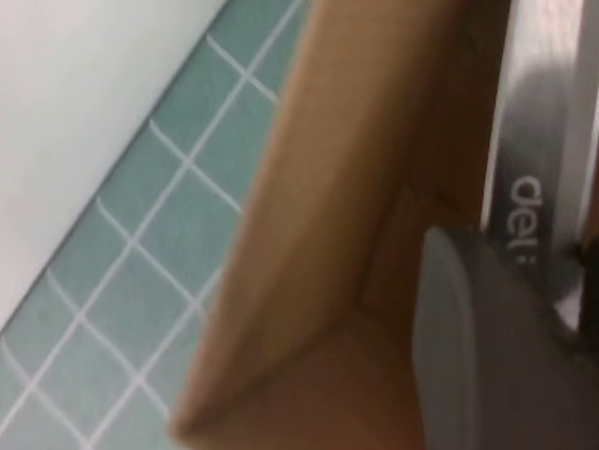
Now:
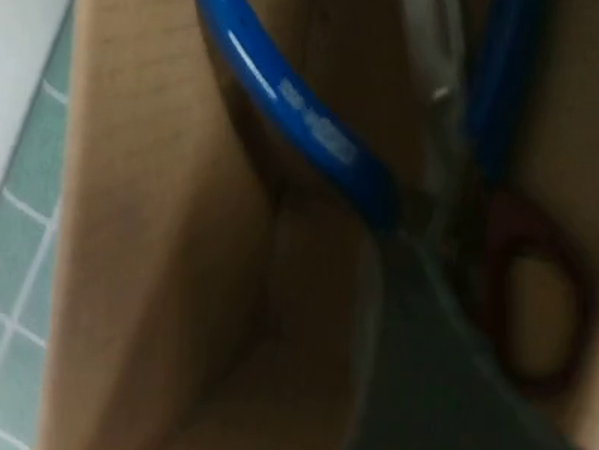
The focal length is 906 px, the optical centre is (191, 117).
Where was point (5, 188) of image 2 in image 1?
[152, 119]
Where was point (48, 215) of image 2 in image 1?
[186, 151]
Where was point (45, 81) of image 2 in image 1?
[209, 36]
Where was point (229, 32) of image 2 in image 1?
moved
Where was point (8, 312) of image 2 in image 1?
[130, 229]
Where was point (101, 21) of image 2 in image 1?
out of view
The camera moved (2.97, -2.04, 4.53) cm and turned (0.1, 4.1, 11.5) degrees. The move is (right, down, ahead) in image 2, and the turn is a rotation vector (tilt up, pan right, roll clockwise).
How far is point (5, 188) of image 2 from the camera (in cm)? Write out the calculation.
Match in image 1: (152, 119)
Lens distortion: small
With the camera's turn undone = (152, 119) rotated by (-0.1, -4.1, -11.5) degrees = (89, 135)
Parallax in x = 89 - 5 = 84 px
Pixels from centre = 89 - 191 = -102 px
Depth = (focal length * move right - pixels from centre * move ahead) / parallax = (906 * 2.97 - (-102) * 4.53) / 84 = (2690.82 - (-462.06)) / 84 = 3152.88 / 84 = 37.5 cm
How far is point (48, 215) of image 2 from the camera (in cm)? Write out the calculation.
Match in image 1: (186, 151)
Lens distortion: small
With the camera's turn undone = (186, 151) rotated by (-0.1, -4.1, -11.5) degrees = (129, 159)
Parallax in x = 129 - 48 = 81 px
Pixels from centre = 129 - 191 = -62 px
Depth = (focal length * move right - pixels from centre * move ahead) / parallax = (906 * 2.97 - (-62) * 4.53) / 81 = (2690.82 - (-280.86)) / 81 = 2971.68 / 81 = 36.7 cm
